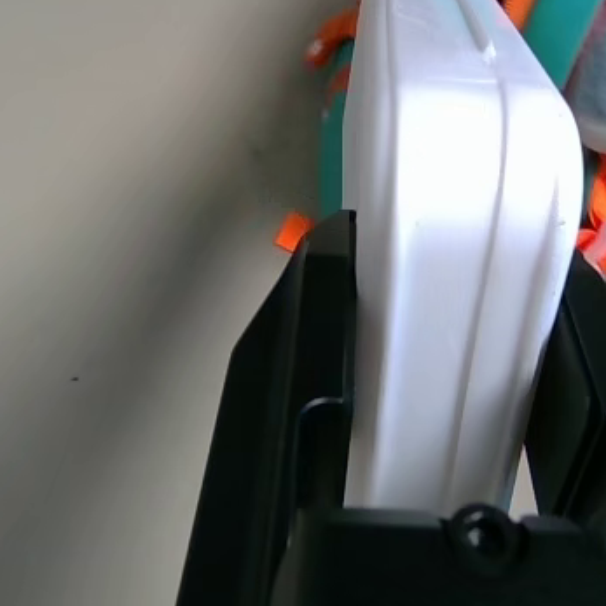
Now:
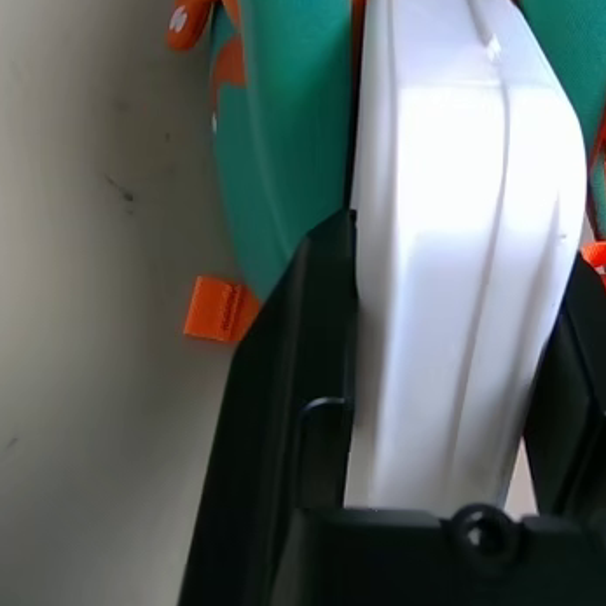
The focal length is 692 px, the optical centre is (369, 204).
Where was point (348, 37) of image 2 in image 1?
hidden
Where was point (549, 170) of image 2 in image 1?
moved
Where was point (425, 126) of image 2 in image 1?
moved
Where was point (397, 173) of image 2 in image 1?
moved
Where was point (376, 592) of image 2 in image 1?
on the gripper
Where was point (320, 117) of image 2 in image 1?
hidden
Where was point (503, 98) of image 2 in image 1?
moved
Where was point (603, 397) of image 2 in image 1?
on the gripper
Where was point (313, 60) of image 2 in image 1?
hidden
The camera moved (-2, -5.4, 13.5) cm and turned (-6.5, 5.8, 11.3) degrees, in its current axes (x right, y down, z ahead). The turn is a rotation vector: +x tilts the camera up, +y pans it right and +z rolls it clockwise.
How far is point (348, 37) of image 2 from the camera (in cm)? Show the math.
Match in image 1: hidden, so can't triangulate
Depth by eye ≈ 12.5 cm
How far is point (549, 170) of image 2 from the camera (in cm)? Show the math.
Match in image 1: it moved, so can't triangulate
Depth by eye ≈ 8.7 cm
